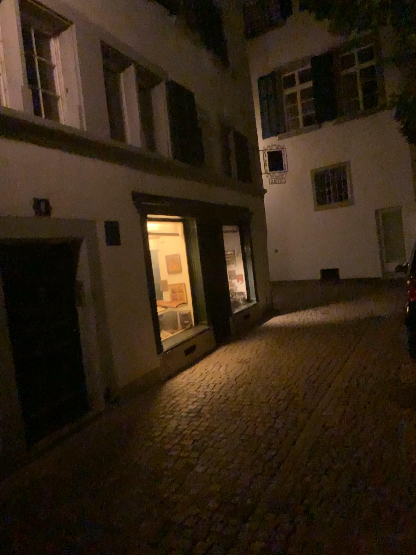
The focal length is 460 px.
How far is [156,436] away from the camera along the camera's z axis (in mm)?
4184

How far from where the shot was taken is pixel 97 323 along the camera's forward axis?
197 inches

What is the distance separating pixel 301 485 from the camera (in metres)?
3.11

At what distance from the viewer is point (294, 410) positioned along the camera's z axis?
14.8 ft

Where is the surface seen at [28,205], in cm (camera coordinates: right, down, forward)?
(-160, -59, 412)

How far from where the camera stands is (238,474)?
3359 millimetres

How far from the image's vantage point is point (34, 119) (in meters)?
4.25

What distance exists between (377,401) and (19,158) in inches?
158

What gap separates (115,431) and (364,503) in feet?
7.89

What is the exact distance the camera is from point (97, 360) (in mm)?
4988

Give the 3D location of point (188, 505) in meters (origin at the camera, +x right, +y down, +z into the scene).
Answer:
(-0.12, 1.53, 3.01)

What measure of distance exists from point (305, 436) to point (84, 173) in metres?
3.39

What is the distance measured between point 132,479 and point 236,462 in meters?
0.80

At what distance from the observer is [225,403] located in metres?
4.83

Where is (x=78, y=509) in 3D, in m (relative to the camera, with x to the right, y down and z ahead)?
(-0.85, 1.58, 3.05)

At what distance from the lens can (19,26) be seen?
174 inches
